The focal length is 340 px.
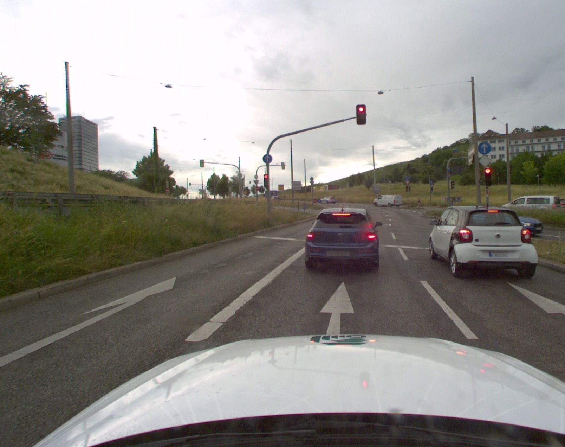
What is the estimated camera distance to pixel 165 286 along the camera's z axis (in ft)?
22.6

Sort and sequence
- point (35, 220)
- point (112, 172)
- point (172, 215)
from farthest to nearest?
1. point (112, 172)
2. point (172, 215)
3. point (35, 220)

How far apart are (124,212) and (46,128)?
4119 cm

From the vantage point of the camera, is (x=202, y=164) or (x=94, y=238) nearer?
(x=94, y=238)

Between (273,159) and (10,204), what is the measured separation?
14502mm

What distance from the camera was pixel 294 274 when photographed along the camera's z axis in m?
7.55

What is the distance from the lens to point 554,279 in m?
6.22

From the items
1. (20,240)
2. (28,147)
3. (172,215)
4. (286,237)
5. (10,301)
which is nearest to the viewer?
(10,301)

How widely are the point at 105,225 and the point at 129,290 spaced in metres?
4.39

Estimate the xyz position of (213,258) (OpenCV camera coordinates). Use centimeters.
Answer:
(-186, 96, 1010)

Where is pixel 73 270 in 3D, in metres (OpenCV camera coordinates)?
(-3.97, 0.89, 7.41)

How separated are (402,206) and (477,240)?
42.1 metres

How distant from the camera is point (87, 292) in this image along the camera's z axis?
22.0 ft

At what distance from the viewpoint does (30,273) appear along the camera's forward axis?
688cm

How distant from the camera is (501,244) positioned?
20.8 feet

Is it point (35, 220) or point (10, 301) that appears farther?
point (35, 220)

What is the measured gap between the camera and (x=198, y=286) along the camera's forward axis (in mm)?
6882

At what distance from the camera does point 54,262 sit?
23.8ft

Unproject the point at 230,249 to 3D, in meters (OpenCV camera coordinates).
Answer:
(-1.63, 0.84, 11.93)

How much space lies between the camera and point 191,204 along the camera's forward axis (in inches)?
649

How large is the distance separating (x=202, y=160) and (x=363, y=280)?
1648 inches

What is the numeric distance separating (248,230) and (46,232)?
923 cm
